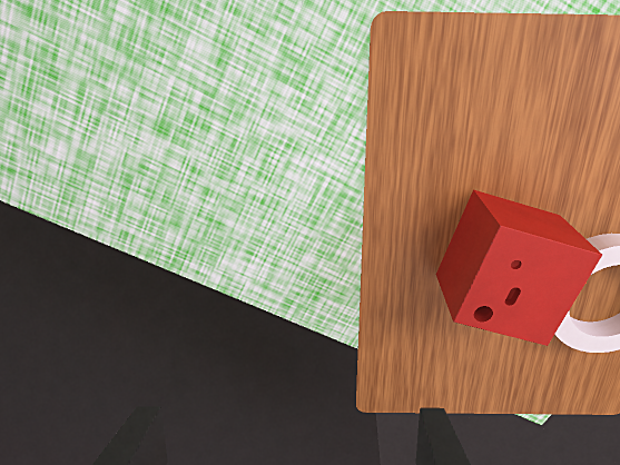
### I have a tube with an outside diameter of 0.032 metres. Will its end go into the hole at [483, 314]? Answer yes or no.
No

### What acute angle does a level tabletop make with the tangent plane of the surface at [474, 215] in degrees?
90 deg

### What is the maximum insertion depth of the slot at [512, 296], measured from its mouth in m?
0.008 metres

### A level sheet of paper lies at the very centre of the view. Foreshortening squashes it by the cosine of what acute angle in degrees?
24 deg

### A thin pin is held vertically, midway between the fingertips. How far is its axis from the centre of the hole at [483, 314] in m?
0.168 metres

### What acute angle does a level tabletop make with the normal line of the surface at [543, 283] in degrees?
90 deg

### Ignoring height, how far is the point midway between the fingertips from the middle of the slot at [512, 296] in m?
0.174 metres

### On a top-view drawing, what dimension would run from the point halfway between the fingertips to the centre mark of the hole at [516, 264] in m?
0.158 metres

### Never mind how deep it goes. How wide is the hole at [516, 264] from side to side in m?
0.008 metres

